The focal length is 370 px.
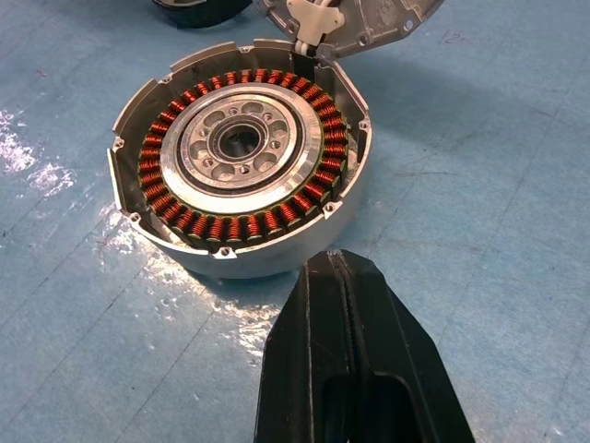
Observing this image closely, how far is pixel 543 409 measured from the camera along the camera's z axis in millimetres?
112

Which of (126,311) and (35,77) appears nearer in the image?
(126,311)

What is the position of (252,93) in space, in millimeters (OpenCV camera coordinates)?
(-16, -51, 146)

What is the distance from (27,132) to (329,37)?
0.555ft

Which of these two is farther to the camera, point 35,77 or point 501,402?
point 35,77

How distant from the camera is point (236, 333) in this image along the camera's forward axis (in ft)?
0.441

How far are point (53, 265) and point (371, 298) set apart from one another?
14.6 cm

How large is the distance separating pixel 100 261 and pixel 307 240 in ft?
0.311

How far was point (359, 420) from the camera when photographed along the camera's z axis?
0.204 feet

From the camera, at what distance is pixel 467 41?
0.183m

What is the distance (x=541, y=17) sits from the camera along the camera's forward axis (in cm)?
18.5

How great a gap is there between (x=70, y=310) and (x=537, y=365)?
0.567 feet

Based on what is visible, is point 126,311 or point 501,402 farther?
point 126,311

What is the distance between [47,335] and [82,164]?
82 mm

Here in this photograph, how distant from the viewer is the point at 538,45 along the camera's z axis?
6.96 inches

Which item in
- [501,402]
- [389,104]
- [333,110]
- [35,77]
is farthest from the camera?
[35,77]

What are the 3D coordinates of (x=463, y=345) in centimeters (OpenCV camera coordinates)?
(5.8, 4.3, 12.3)

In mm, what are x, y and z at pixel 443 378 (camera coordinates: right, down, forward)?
(26, 27, 62)

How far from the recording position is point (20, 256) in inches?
6.34

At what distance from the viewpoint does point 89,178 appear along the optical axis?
0.175 m

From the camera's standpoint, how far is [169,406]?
127 mm

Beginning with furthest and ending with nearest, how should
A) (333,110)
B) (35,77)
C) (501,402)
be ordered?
(35,77), (333,110), (501,402)
